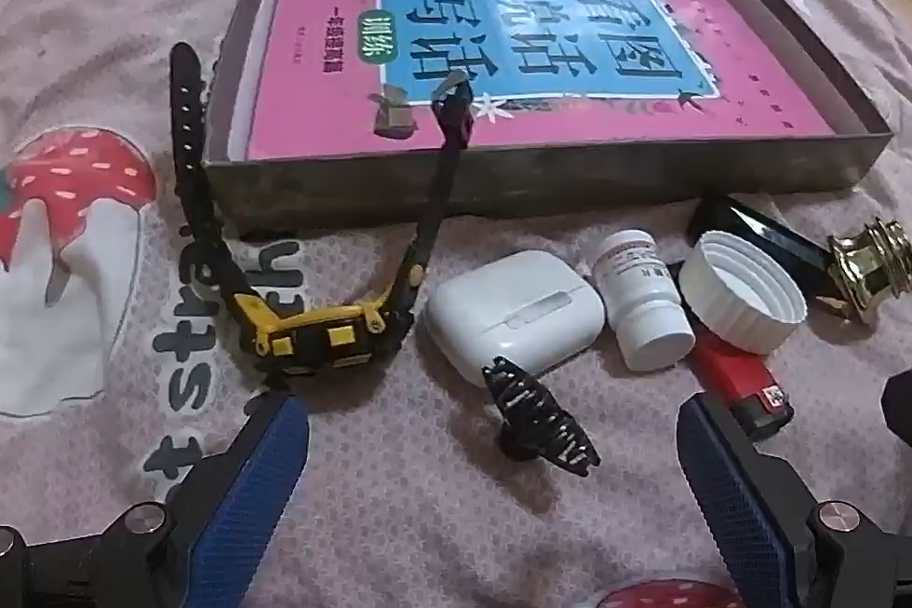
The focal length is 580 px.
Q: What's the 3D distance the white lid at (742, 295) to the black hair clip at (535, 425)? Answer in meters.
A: 0.090 m
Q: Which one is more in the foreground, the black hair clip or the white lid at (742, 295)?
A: The black hair clip
